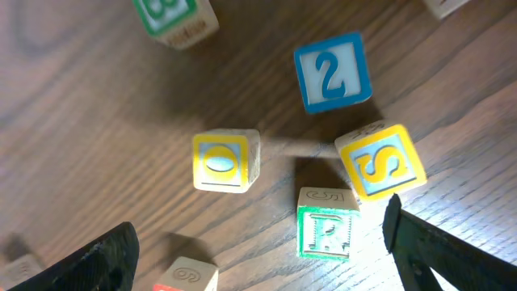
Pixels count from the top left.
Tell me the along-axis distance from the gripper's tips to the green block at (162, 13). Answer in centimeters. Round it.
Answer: 7 centimeters
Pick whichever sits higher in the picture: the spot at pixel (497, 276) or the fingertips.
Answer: the fingertips
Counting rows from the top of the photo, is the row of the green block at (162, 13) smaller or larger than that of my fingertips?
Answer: smaller
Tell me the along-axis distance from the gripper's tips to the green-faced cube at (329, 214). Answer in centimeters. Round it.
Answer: 3 centimeters
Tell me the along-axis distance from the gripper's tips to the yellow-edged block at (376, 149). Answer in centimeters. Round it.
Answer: 3 centimeters
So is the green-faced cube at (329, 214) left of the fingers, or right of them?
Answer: right
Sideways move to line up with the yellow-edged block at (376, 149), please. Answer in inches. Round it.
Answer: right 2 inches
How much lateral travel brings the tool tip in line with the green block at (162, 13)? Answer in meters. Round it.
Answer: left 0.05 meters
